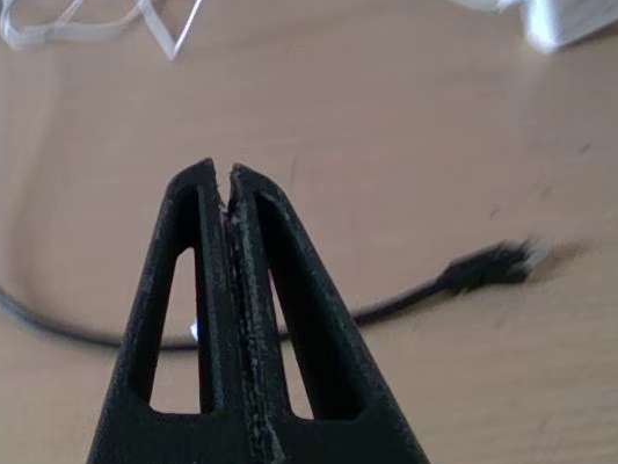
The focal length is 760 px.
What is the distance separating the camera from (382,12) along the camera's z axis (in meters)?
0.487

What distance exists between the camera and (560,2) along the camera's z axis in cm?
43.3

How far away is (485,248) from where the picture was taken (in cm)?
33.7

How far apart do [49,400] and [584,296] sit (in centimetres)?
20.6

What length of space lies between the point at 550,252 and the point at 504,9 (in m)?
0.205

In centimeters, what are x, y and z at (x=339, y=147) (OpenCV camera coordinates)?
(1.3, -4.3, 39.1)

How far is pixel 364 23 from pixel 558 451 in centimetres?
29.8

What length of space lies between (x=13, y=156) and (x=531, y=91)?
0.905 feet

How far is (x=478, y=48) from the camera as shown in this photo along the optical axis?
1.488 feet

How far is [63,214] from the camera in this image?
1.142ft

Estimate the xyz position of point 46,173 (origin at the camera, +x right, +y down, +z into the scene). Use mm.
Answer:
(-136, -30, 371)

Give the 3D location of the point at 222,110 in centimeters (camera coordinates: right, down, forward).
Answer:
(-5.0, -6.7, 41.6)

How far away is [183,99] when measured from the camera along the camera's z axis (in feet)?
1.391

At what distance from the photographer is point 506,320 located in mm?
299

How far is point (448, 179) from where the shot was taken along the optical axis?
14.69 inches

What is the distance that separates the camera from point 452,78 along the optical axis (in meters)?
0.435

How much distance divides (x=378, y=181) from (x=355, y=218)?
0.098ft
